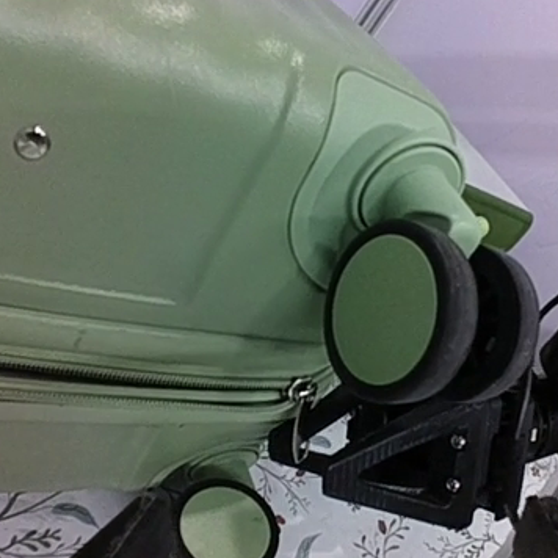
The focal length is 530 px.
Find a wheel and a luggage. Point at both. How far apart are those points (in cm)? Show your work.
Wheel: at (403, 295), depth: about 14.9 cm
Luggage: at (127, 140), depth: about 13.0 cm
Difference in the image plane: about 8.4 cm
Depth difference = 14.9 - 13.0 = 1.9 cm
Straight-line distance = sqrt(difference in the image plane^2 + depth difference^2) = sqrt(8.4^2 + 1.9^2) = 8.6 cm
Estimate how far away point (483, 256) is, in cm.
17.2
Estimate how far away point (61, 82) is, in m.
0.114
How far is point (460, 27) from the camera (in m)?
0.775
